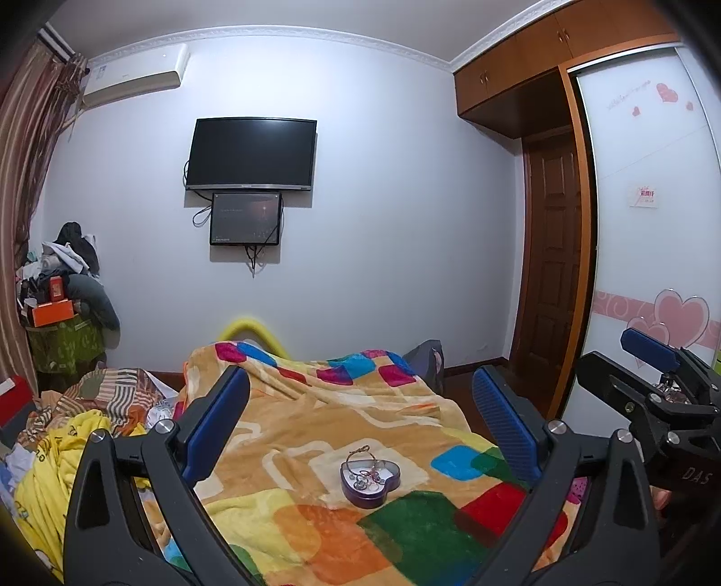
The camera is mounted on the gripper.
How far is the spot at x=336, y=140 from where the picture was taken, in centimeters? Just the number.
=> 153.6
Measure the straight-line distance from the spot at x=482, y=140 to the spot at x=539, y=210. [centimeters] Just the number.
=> 73.1
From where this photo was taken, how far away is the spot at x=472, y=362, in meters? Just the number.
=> 2.153
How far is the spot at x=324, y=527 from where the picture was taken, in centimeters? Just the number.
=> 26.1
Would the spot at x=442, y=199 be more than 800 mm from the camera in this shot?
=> Yes.
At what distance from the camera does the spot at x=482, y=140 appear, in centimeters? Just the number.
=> 186.3
